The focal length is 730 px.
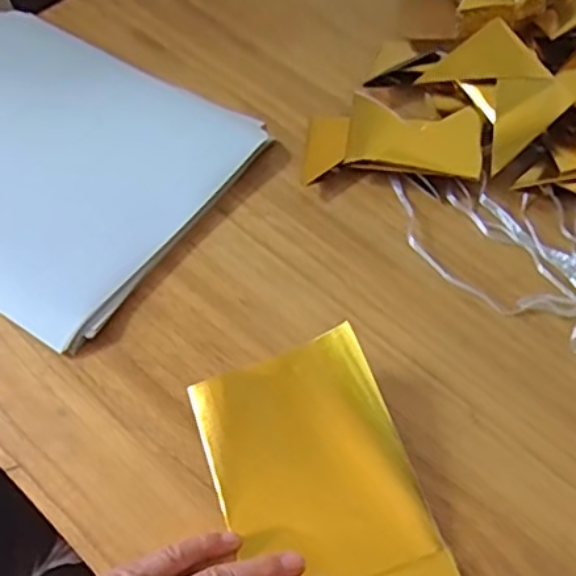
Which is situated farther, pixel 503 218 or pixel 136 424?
pixel 503 218

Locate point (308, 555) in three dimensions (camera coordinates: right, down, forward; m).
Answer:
(0.011, 0.145, 0.385)

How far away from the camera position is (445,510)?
15.51 inches

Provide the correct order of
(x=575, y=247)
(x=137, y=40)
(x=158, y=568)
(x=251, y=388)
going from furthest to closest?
(x=137, y=40) > (x=575, y=247) > (x=251, y=388) > (x=158, y=568)

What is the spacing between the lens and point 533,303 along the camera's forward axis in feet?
1.541

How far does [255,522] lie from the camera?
0.394 metres

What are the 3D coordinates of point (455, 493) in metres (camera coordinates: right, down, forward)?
(0.095, 0.116, 0.401)

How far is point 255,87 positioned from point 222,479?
0.316 meters

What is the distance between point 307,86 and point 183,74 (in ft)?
0.309

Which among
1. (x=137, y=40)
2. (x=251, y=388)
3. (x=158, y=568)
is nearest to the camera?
(x=158, y=568)

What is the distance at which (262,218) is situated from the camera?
1.693 ft

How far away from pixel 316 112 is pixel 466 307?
7.67 inches

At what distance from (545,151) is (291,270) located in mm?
211

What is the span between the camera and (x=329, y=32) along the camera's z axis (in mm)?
612

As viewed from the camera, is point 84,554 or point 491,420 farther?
point 491,420

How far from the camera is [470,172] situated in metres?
0.511

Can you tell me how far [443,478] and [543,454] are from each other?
0.063 meters

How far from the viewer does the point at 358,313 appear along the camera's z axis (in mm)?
469

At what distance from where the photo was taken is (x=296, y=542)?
388 millimetres

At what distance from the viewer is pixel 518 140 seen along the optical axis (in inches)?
20.56

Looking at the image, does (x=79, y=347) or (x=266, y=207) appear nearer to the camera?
(x=79, y=347)

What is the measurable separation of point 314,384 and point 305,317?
0.216ft

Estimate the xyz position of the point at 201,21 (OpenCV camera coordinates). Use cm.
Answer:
(-7.0, -21.7, 63.2)
